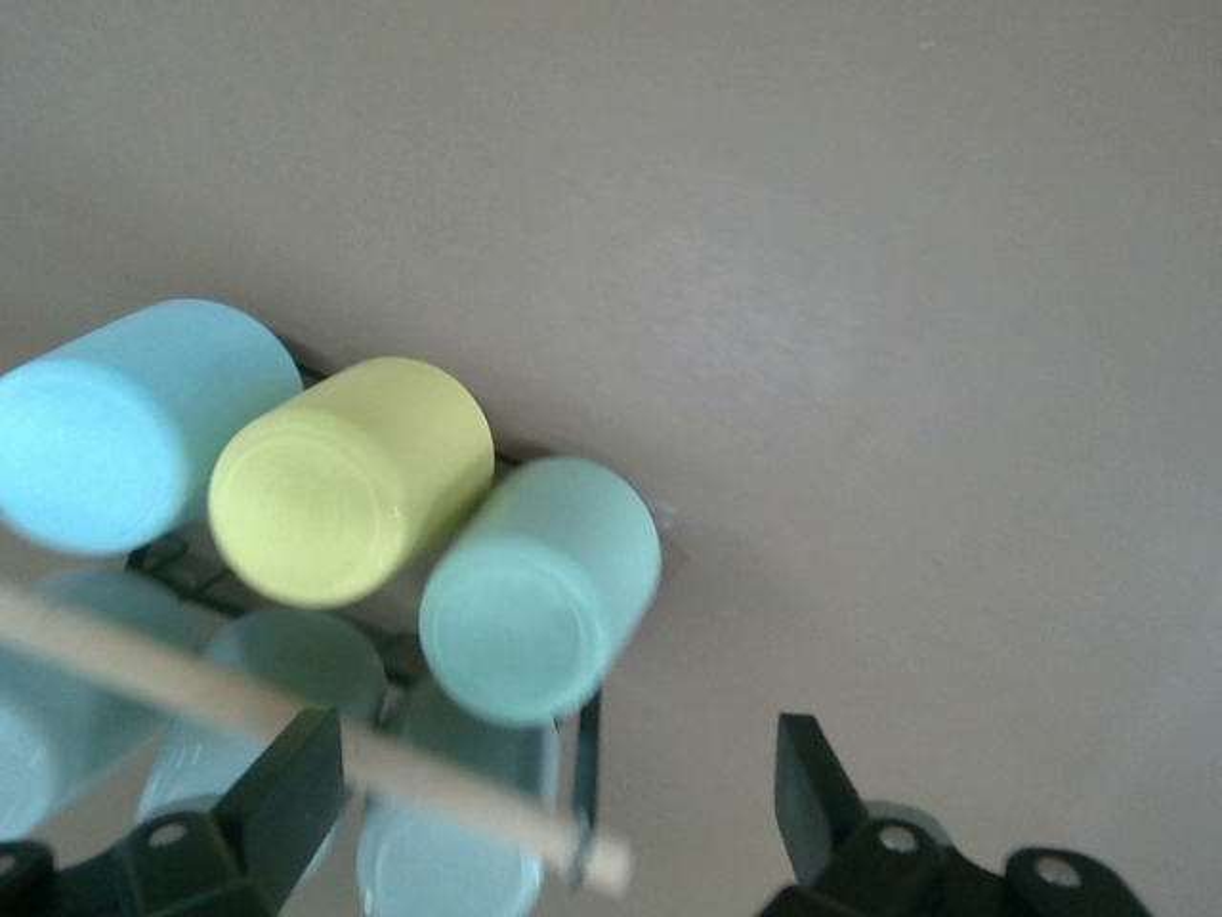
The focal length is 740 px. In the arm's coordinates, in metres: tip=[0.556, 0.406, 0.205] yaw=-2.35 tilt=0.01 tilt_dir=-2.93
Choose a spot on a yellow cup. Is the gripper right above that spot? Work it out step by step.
Yellow cup: at (342, 478)
Going straight down, the gripper lands at: (576, 641)
Gap right in the image ≈ -0.063 m
Gap up in the image ≈ 0.051 m
Image right, in the arm's axes = (cos(yaw), sin(yaw)) = (cos(-2.35), sin(-2.35)) = (-0.703, -0.711)
Image up, in the arm's axes = (-sin(yaw), cos(yaw)) = (0.711, -0.703)
Move = gap right × image right + gap up × image up = -0.063 × (-0.703, -0.711) + 0.051 × (0.711, -0.703) = (0.081, 0.009) m
Goal = tip + move = (0.556, 0.406) + (0.081, 0.009) = (0.637, 0.415) m
Distance to move = √(0.081² + 0.009²) = 0.081 m
Lined up (within 0.02 m)? 0.081 ≥ 0.02, so no
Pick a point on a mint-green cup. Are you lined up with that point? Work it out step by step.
Mint-green cup: at (547, 583)
Going straight down, the gripper lands at: (576, 641)
Gap right in the image ≈ -0.008 m
Gap up in the image ≈ 0.018 m
Image right, in the arm's axes = (cos(yaw), sin(yaw)) = (cos(-2.35), sin(-2.35)) = (-0.703, -0.711)
Image up, in the arm's axes = (-sin(yaw), cos(yaw)) = (0.711, -0.703)
Move = gap right × image right + gap up × image up = -0.008 × (-0.703, -0.711) + 0.018 × (0.711, -0.703) = (0.018, -0.007) m
Goal = tip + move = (0.556, 0.406) + (0.018, -0.007) = (0.574, 0.399) m
Distance to move = √(0.018² + (-0.007)²) = 0.019 m
Lined up (within 0.02 m)? 0.019 < 0.02, so yes
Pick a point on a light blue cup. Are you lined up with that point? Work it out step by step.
Light blue cup: at (117, 421)
Going straight down, the gripper lands at: (576, 641)
Gap right in the image ≈ -0.123 m
Gap up in the image ≈ 0.069 m
Image right, in the arm's axes = (cos(yaw), sin(yaw)) = (cos(-2.35), sin(-2.35)) = (-0.703, -0.711)
Image up, in the arm's axes = (-sin(yaw), cos(yaw)) = (0.711, -0.703)
Move = gap right × image right + gap up × image up = -0.123 × (-0.703, -0.711) + 0.069 × (0.711, -0.703) = (0.136, 0.039) m
Goal = tip + move = (0.556, 0.406) + (0.136, 0.039) = (0.692, 0.445) m
Distance to move = √(0.136² + 0.039²) = 0.141 m
Lined up (within 0.02 m)? 0.141 ≥ 0.02, so no
